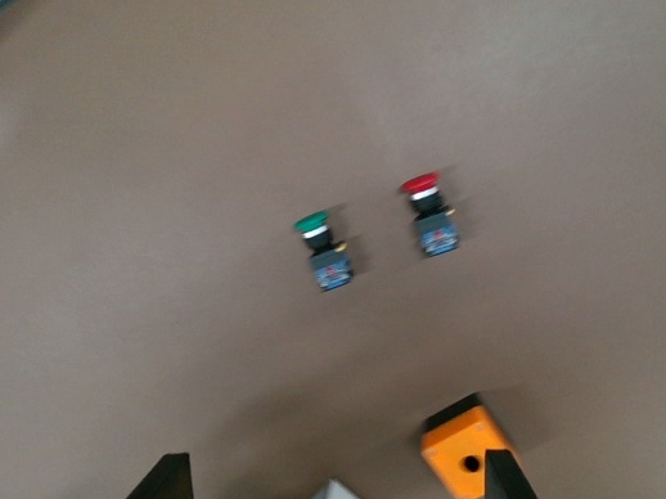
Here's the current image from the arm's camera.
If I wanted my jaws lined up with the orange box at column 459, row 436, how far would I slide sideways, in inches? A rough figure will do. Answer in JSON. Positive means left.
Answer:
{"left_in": -4}
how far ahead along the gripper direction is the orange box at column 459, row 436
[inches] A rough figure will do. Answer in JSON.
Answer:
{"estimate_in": 13}
